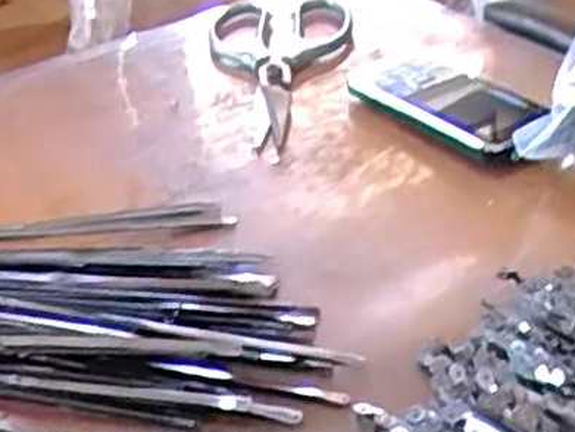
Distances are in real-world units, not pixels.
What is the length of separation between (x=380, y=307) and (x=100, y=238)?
0.135m

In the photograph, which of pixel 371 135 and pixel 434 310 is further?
pixel 371 135

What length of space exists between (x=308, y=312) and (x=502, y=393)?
0.114m

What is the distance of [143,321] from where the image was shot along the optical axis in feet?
1.218

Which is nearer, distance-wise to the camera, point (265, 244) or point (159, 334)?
point (159, 334)

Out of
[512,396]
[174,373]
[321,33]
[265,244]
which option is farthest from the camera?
[321,33]

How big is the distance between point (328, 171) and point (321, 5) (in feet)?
0.775

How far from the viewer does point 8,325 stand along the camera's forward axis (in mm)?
378

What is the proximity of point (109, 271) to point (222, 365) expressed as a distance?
8.4 centimetres

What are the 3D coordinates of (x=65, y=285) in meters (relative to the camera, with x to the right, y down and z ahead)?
(-0.096, 0.030, 0.399)

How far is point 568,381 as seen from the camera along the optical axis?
0.929 ft

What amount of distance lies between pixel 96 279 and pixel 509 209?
199 millimetres

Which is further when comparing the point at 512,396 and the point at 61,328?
the point at 61,328

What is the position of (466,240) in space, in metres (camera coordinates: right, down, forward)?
(0.083, 0.011, 0.430)

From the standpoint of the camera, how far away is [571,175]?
18.45 inches

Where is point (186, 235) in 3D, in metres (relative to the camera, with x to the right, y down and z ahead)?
(-0.048, 0.009, 0.439)

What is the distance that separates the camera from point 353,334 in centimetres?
37.9

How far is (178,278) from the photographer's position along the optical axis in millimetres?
400

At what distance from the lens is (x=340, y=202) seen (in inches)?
18.30

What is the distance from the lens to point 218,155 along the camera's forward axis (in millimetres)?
508

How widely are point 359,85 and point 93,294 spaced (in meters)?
0.233

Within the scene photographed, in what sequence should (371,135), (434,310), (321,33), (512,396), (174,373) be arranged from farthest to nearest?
(321,33)
(371,135)
(434,310)
(174,373)
(512,396)

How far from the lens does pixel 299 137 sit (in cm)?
51.9
